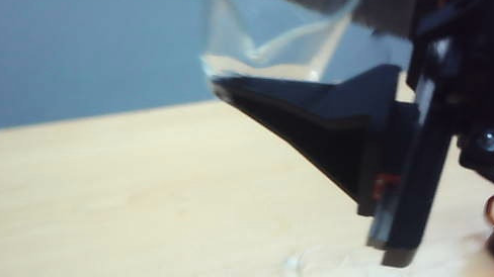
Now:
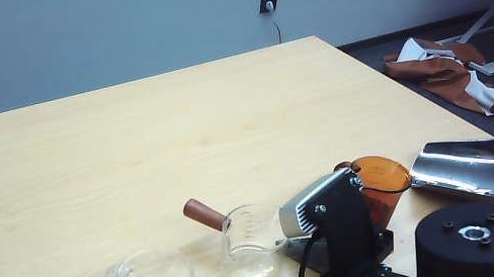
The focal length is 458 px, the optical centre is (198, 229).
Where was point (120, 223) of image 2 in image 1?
[276, 222]
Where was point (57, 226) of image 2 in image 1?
[219, 216]
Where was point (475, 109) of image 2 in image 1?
out of view
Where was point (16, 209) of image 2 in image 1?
[183, 196]
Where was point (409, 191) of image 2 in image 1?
out of view
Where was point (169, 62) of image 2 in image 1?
hidden
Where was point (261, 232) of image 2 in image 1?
hidden
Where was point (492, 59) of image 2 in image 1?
out of view
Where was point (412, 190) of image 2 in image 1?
out of view
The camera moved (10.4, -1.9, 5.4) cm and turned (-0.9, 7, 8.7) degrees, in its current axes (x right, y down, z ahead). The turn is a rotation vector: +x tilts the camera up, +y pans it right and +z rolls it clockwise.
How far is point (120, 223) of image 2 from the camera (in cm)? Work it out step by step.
Match in image 1: (276, 222)
Lens distortion: small
With the camera's turn undone = (276, 222) rotated by (0.9, -7, -8.7) degrees = (217, 208)
Shift in x = 217 - 120 = 97 px
Pixels from centre = 217 - 198 = 19 px
Depth = (focal length * move right - pixels from centre * move ahead) / shift = (458 * 10.4 - 19 * 5.4) / 97 = (4763.2 - 102.6) / 97 = 4660.6 / 97 = 48.0 cm
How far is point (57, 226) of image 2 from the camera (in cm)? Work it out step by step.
Match in image 1: (219, 216)
Lens distortion: small
With the camera's turn undone = (219, 216) rotated by (0.9, -7, -8.7) degrees = (160, 210)
Shift in x = 160 - 57 = 103 px
Pixels from centre = 160 - 198 = -38 px
Depth = (focal length * move right - pixels from centre * move ahead) / shift = (458 * 10.4 - (-38) * 5.4) / 103 = (4763.2 - (-205.2)) / 103 = 4968.4 / 103 = 48.2 cm
